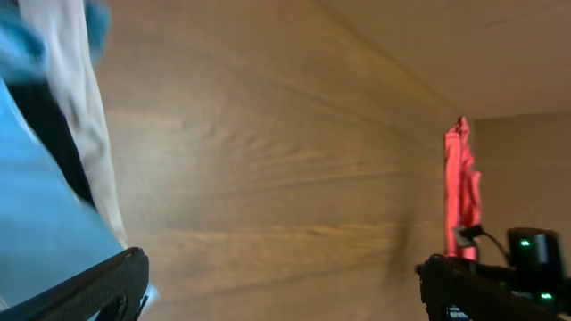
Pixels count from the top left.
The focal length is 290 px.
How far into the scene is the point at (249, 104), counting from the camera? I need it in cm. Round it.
38 cm
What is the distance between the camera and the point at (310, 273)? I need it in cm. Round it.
45 cm
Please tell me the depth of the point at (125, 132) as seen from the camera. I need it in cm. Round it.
28 cm
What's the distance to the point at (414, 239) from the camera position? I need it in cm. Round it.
71 cm
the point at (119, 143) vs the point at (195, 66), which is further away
the point at (195, 66)
